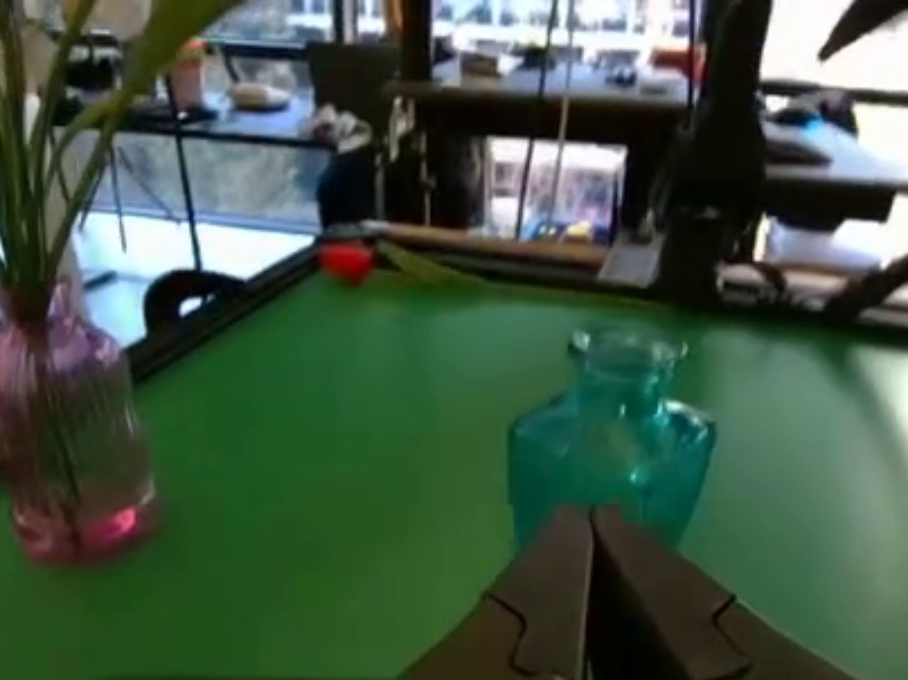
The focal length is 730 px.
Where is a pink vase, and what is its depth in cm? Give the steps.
Location: (50, 370)
Edges: (38, 321), (91, 558)
Span in pixels = √((91 − 38)² + (558 − 321)²) = 243 px
Actual span ≈ 11.1 cm
Depth = focal length × actual span ÷ span in pixels = 730 × 11.1 ÷ 243 = 33.3 cm
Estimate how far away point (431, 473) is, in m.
0.42
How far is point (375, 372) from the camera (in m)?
0.53
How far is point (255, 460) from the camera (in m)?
0.42
